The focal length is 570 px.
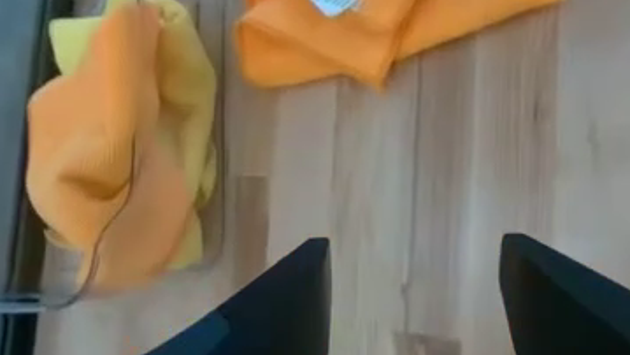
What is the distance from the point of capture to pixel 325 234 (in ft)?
1.142

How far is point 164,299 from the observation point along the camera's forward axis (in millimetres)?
413

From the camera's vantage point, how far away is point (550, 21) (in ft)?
0.945

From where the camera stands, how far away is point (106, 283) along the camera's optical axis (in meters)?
0.331

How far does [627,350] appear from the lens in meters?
0.061

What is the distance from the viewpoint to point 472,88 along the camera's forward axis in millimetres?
307

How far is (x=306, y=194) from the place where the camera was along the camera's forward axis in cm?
35.9

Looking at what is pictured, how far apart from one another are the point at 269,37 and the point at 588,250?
218 mm

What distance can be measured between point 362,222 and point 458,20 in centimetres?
12.7

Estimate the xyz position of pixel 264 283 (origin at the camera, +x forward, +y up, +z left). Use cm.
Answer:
(8.5, -1.6, 0.7)

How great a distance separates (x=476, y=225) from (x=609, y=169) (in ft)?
0.237

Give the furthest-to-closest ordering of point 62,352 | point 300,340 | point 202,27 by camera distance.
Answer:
point 62,352, point 202,27, point 300,340

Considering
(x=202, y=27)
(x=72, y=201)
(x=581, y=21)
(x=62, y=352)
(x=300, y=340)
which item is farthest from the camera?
(x=62, y=352)

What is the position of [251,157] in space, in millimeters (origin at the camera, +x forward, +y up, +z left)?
(384, 14, 41)

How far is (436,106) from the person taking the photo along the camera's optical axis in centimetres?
31.8

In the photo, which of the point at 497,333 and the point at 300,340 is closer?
the point at 300,340

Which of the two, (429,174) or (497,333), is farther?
(429,174)

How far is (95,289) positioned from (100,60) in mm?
126

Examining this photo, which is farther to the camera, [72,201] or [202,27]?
[202,27]

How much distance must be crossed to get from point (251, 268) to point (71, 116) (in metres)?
0.148

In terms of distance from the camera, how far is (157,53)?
36.3 cm

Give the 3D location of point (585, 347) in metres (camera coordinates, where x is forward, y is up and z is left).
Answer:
(0.071, -0.022, -0.035)

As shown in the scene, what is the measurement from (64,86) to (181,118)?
0.273 feet
